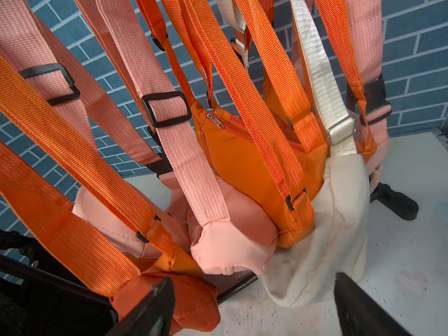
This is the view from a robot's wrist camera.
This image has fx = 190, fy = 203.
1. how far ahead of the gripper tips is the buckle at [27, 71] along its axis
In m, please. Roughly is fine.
0.09 m
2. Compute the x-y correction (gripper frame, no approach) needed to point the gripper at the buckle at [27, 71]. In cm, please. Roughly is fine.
17 cm to the left, 9 cm up
